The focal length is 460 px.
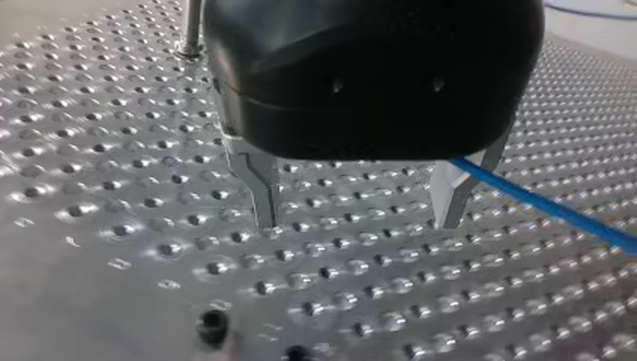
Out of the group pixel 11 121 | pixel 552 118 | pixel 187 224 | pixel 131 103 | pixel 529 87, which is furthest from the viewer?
pixel 529 87

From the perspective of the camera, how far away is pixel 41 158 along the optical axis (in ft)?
0.652

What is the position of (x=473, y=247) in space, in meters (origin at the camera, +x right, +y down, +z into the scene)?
(0.074, 0.026, 0.225)

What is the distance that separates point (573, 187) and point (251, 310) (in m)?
0.239

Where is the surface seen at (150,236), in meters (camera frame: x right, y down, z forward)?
(-0.068, 0.016, 0.179)

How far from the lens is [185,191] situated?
20.5 cm

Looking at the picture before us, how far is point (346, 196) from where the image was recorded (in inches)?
9.13

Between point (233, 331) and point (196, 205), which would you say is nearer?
point (233, 331)

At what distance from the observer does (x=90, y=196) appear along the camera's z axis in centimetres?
18.8

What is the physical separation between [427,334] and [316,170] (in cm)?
10.5

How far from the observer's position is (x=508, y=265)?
0.220 m

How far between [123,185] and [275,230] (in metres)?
0.069

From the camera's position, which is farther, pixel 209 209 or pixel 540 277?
pixel 540 277

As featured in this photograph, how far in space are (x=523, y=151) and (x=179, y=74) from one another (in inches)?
9.49

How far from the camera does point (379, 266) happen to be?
7.78 inches

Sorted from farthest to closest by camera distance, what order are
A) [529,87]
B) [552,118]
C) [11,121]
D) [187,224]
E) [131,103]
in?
[529,87], [552,118], [131,103], [11,121], [187,224]

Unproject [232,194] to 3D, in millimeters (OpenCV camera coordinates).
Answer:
(-43, 0, 212)

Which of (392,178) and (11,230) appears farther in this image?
(392,178)

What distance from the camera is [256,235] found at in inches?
7.64

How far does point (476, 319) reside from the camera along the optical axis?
0.617 feet

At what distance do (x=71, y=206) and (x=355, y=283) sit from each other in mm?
117

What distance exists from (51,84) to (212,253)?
146 mm

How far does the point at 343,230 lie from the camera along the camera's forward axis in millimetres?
210
